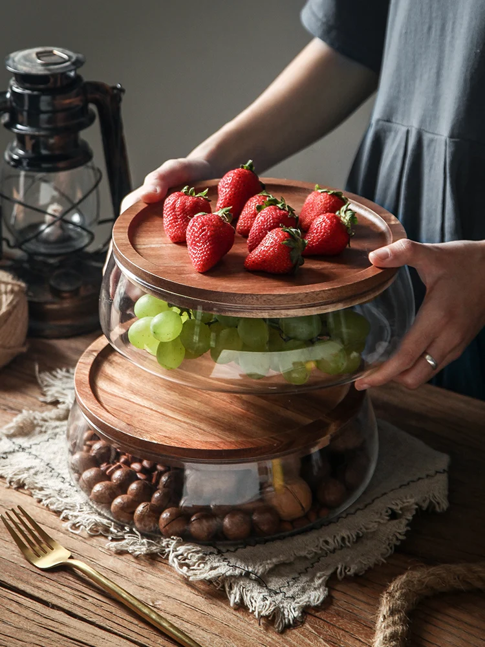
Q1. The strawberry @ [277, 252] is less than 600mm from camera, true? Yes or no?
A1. No.

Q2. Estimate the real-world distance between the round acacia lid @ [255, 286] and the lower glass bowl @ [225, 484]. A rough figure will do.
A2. 152mm.

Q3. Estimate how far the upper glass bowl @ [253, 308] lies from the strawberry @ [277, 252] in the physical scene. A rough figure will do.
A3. 55mm.

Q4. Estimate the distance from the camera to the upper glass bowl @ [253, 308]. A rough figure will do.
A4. 724mm.

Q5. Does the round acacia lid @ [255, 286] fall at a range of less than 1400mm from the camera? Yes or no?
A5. Yes.

